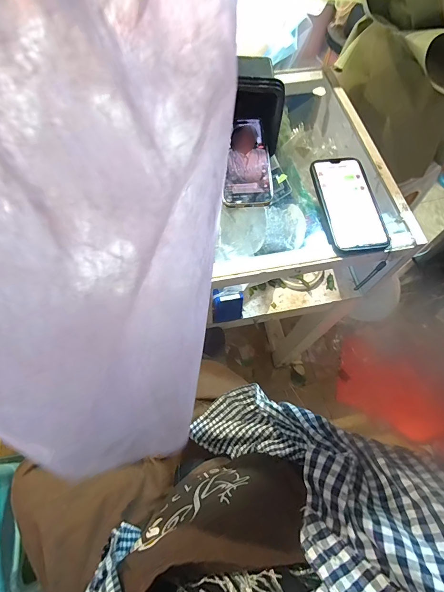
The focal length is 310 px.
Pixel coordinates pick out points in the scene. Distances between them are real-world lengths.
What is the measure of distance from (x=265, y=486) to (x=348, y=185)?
39.9 cm

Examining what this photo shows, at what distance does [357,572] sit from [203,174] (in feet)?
0.642

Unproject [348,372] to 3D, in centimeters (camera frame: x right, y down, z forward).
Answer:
(44.8, 27.0, 110.8)

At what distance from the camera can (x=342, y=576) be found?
15.1 cm

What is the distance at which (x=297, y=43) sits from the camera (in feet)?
3.692

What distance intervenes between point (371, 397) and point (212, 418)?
2.722 feet

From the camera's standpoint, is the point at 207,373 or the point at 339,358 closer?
the point at 207,373

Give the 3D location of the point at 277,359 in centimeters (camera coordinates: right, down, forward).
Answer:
(19.5, 22.4, 109.6)

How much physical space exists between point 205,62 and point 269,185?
0.389 m

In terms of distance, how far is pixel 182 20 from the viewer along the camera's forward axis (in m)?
0.075

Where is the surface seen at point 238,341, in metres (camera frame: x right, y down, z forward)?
(0.061, 0.164, 1.123)

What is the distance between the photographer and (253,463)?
319mm

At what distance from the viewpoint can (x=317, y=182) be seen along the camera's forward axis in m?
0.453

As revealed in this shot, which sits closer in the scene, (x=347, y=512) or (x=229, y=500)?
(x=347, y=512)

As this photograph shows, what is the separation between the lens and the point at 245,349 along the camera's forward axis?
43.82 inches

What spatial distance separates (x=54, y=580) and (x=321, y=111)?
88.4 centimetres

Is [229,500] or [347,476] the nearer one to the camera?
[347,476]

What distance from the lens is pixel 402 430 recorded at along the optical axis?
39.89 inches

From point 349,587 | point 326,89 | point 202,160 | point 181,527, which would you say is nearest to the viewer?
point 202,160

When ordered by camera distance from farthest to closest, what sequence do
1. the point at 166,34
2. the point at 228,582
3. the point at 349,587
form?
the point at 228,582, the point at 349,587, the point at 166,34

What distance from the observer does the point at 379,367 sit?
41.98 inches

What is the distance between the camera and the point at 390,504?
0.174 metres

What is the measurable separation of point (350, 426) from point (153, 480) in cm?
80.1
